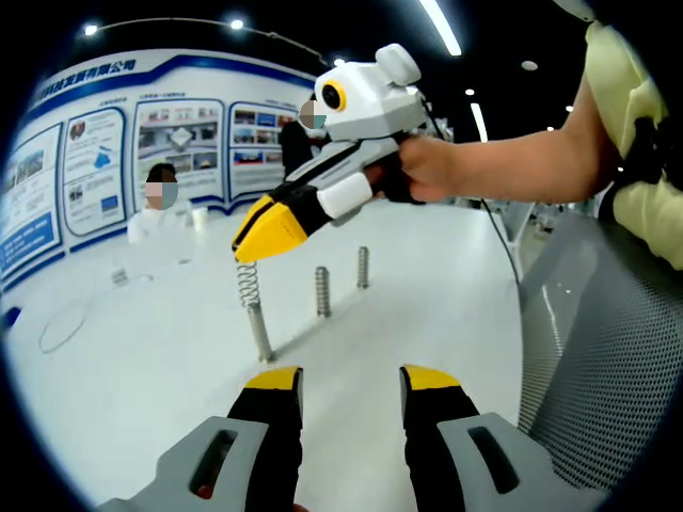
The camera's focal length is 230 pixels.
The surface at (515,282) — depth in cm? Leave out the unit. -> 32.2
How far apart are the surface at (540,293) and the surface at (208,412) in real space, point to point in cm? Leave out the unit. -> 43.1
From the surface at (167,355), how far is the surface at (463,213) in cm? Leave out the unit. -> 129.6
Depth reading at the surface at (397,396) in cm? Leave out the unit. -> 14.8
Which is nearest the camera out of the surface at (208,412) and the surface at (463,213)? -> surface at (208,412)
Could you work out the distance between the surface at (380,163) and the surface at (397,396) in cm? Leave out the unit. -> 17.0
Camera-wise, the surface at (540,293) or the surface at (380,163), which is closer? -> surface at (380,163)
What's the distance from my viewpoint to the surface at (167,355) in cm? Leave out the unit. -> 16.3
